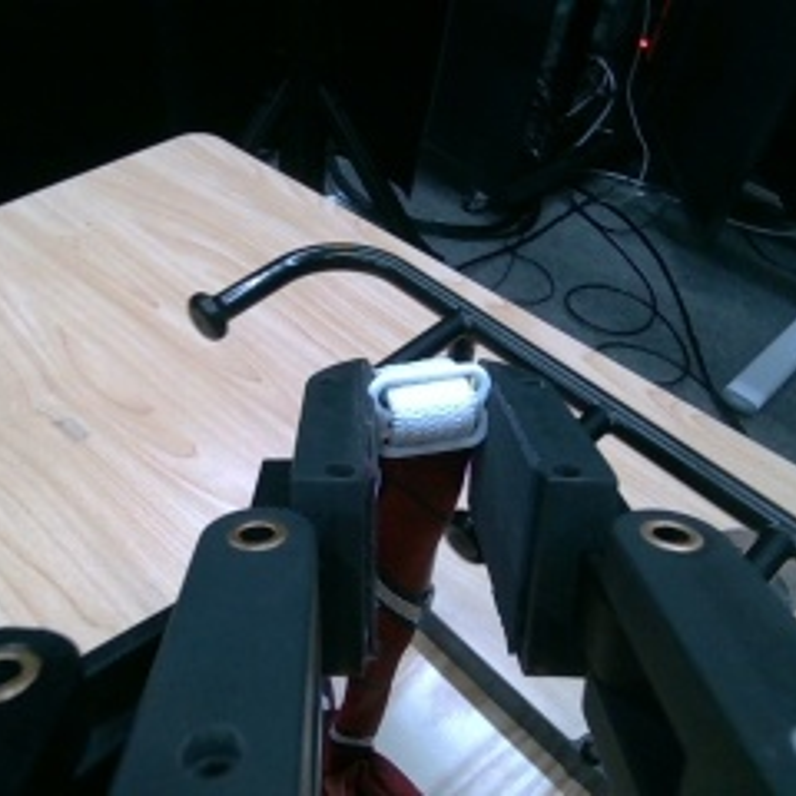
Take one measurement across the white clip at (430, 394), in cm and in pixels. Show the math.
True size: about 1.4 cm
Edge pixels: (425, 359), (440, 451)
Size in pixels = sqrt((440 - 425)^2 + (451 - 359)^2) = 93 px
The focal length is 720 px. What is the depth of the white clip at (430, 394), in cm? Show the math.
Depth = focal length * true size / size in pixels = 720 * 1.4 / 93 = 10.8 cm
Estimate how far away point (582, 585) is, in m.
0.079
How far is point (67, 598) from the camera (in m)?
0.331
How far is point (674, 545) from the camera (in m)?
0.070
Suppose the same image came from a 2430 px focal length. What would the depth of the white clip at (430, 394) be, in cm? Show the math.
Depth = focal length * true size / size in pixels = 2430 * 1.4 / 93 = 36.6 cm
